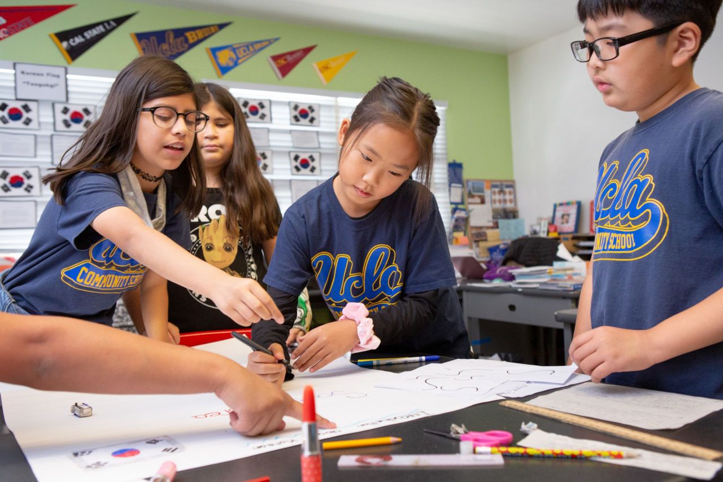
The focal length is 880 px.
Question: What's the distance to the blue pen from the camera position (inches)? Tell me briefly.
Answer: Maybe 57.7 inches.

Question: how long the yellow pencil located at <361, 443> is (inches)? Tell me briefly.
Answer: Best guess, 3.5 inches.

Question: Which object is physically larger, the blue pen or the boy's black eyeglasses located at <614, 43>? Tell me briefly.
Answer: The boy's black eyeglasses is the bigger object.

